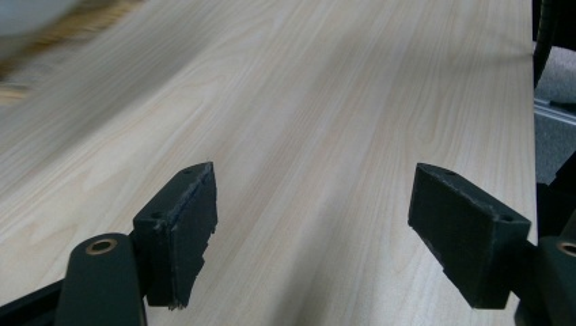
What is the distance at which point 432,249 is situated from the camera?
9.1cm

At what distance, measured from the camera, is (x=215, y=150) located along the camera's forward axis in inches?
7.72

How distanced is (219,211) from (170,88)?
11.5 centimetres

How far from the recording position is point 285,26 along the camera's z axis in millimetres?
281

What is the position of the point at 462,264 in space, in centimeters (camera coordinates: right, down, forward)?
(4.7, 2.7, 7.8)

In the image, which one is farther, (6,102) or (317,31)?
(317,31)

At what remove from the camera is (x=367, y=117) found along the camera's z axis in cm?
21.7

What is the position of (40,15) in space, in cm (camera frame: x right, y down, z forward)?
(-23.9, -14.2, 28.2)

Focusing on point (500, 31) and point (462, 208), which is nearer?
point (462, 208)

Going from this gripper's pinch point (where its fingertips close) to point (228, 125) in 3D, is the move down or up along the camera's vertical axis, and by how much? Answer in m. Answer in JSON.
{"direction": "up", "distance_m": 0.034}

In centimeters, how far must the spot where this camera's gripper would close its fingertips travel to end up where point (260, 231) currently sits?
6.5

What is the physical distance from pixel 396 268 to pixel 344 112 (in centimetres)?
11.4

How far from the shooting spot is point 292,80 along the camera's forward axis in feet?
0.778

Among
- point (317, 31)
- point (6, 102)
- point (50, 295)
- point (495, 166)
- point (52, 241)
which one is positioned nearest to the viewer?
point (50, 295)

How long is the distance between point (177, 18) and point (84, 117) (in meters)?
0.138

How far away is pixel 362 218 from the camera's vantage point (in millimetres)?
172

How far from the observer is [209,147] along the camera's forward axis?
0.648 ft

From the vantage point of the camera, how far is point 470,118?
0.717 ft

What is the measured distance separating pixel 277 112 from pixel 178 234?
0.518 ft

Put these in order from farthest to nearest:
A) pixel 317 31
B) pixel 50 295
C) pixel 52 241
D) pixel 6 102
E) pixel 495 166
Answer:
1. pixel 317 31
2. pixel 6 102
3. pixel 495 166
4. pixel 52 241
5. pixel 50 295

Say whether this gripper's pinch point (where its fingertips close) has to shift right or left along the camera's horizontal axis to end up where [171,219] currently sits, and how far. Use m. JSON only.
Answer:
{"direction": "left", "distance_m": 0.037}

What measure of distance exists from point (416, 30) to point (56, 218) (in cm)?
32.3

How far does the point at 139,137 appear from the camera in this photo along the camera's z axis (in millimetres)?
200

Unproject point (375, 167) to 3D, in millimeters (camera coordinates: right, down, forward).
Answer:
(57, 3, 191)

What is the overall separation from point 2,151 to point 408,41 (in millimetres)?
326

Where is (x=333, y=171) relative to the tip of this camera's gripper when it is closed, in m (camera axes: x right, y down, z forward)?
(0.019, -0.002, 0.075)

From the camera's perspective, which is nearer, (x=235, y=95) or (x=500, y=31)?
(x=235, y=95)
